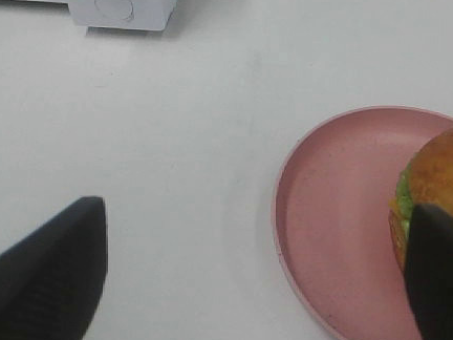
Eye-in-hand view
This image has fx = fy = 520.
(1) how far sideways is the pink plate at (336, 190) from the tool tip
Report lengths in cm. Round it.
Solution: right: 6 cm
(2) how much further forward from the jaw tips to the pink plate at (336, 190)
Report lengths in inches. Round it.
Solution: 10 in
